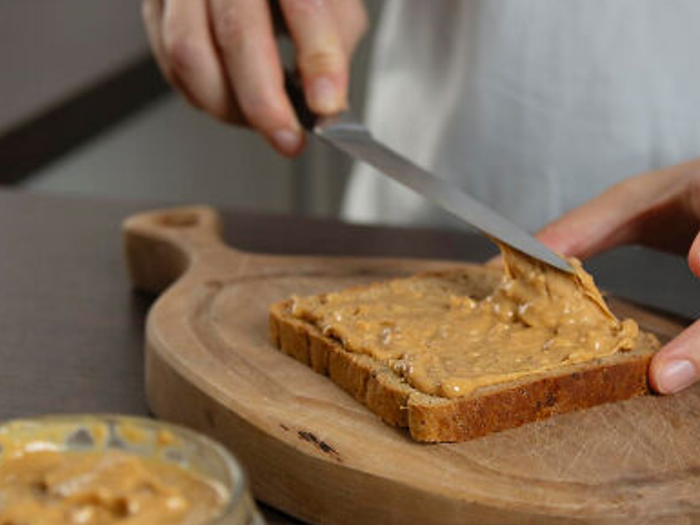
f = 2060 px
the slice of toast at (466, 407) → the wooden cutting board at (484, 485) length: 37 mm
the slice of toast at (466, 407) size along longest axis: 126 mm
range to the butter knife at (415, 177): 770 mm
